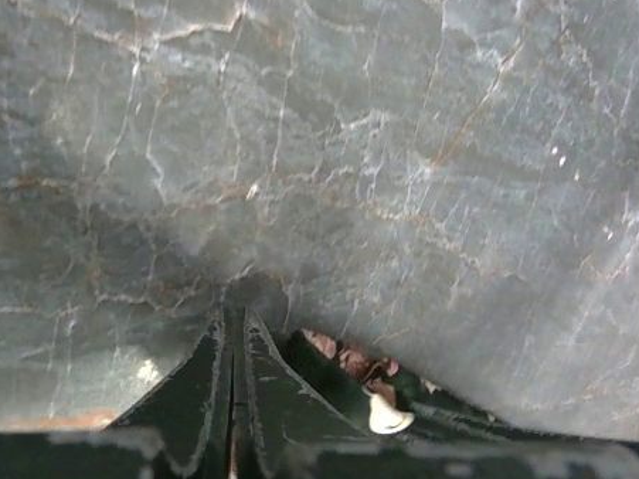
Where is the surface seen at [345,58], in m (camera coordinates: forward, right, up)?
(0.141, 0.005, 0.041)

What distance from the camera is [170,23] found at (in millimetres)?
113

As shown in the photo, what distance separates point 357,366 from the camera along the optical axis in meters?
0.188

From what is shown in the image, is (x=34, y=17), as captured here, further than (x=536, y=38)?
No

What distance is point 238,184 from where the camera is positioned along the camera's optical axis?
5.39 inches

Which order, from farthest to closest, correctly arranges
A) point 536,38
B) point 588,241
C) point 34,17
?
point 588,241 → point 536,38 → point 34,17

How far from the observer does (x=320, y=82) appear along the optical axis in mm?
140

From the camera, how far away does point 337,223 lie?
0.161 meters

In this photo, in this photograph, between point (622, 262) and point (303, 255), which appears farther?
point (622, 262)

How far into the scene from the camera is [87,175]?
11.4 cm

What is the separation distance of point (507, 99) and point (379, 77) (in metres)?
0.052

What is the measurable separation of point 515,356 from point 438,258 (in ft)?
0.263

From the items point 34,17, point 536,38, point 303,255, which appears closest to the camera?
point 34,17

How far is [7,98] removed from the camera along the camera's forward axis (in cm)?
9.9

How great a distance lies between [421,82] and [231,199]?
59 mm

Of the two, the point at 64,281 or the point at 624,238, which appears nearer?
the point at 64,281

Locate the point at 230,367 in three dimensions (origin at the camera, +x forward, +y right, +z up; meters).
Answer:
(0.103, -0.015, -0.022)

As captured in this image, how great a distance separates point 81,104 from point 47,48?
1.1 centimetres

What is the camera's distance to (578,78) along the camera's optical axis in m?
0.201

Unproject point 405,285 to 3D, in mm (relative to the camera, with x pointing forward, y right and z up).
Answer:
(189, 25, -14)

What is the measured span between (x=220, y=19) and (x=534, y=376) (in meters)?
0.211

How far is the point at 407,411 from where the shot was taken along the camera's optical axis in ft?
0.602
